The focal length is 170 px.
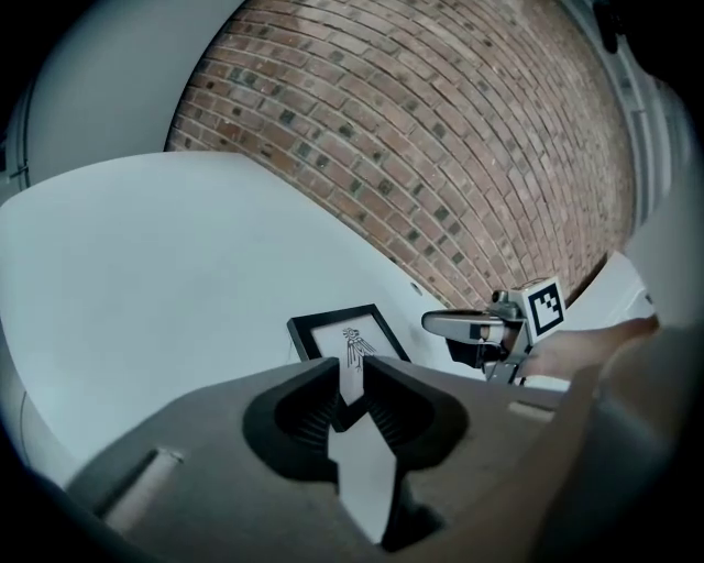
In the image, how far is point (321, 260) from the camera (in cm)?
28.8

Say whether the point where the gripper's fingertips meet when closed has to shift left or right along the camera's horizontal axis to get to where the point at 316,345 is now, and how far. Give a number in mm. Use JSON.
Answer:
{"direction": "left", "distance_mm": 43}

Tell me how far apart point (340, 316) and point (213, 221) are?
0.698 ft

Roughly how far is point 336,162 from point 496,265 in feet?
2.37

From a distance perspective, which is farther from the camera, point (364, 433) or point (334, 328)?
point (334, 328)

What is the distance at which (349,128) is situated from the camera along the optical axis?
370 mm

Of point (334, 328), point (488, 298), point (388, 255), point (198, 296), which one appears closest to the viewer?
point (198, 296)

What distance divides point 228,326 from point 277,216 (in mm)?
241

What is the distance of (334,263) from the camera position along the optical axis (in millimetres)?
310

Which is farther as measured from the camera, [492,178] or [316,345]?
[492,178]

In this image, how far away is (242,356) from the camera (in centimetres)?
11.2

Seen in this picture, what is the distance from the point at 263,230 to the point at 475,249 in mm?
675

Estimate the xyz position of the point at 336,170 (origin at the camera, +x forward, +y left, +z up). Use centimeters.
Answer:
(44.0, 4.7, 32.1)

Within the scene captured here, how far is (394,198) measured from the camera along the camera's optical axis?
474 millimetres

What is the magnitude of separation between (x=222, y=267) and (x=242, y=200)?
0.579ft

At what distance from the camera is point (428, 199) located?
0.46 metres

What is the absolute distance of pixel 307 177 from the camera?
454mm

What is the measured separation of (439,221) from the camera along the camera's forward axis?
49.8 centimetres

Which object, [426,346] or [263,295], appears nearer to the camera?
[263,295]

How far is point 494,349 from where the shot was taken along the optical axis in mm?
181

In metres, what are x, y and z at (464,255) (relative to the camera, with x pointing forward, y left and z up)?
(0.555, -0.426, 0.089)

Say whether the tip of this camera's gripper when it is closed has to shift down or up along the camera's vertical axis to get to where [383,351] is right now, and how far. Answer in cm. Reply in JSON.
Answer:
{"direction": "down", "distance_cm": 4.4}

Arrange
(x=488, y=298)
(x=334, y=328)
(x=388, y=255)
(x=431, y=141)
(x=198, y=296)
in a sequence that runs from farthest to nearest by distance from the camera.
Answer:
(x=488, y=298) → (x=388, y=255) → (x=431, y=141) → (x=334, y=328) → (x=198, y=296)

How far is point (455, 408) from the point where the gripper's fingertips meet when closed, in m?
0.07

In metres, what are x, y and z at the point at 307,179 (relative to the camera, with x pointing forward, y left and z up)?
(0.457, 0.137, 0.306)

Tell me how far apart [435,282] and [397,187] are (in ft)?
1.28

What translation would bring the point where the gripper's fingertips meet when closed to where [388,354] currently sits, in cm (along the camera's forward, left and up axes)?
(10.2, -4.2, -5.0)
